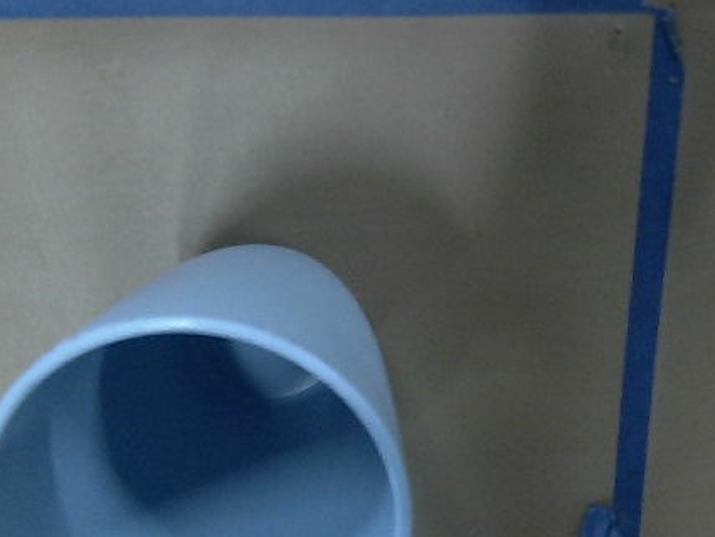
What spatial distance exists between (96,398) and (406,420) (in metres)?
0.098

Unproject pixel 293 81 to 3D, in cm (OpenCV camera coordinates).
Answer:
(-1.8, -5.2, 21.8)

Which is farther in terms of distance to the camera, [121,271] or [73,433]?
[121,271]

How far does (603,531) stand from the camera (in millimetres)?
253

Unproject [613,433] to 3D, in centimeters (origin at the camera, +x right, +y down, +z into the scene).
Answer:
(8.2, 5.3, 24.5)

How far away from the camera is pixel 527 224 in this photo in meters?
0.227

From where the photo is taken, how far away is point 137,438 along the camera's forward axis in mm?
202

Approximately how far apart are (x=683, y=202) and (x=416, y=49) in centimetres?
9.0

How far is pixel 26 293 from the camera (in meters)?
0.239

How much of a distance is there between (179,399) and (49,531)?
70mm

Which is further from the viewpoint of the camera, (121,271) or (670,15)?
(121,271)

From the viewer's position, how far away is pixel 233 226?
23.1cm

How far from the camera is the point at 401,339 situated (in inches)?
9.38

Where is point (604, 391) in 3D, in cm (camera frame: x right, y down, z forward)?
(7.8, 3.9, 24.1)

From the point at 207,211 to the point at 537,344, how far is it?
4.21 inches

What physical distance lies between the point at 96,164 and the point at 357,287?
0.083 m

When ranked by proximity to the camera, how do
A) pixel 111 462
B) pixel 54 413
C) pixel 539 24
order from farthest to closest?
pixel 539 24
pixel 111 462
pixel 54 413

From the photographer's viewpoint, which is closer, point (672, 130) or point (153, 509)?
point (153, 509)

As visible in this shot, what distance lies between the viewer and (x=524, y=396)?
0.242m

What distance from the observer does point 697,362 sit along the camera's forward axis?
23.7 centimetres

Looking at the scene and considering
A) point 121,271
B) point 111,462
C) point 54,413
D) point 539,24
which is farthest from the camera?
point 121,271

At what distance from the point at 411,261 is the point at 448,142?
0.121 ft

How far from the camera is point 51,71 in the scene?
0.722 feet
